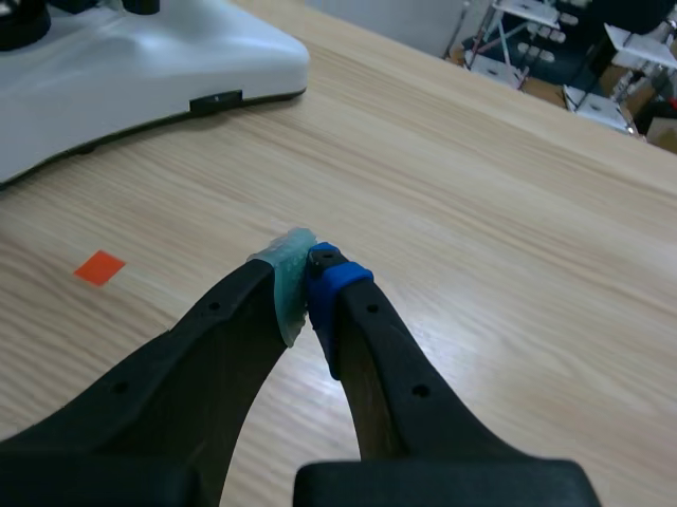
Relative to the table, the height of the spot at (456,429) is sixteen centimetres.
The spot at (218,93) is two centimetres above the table.
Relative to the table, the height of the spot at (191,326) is fourteen centimetres.
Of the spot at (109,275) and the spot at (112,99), the spot at (109,275) is lower.
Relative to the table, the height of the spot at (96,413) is fifteen centimetres.
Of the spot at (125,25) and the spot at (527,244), the spot at (125,25) is higher.
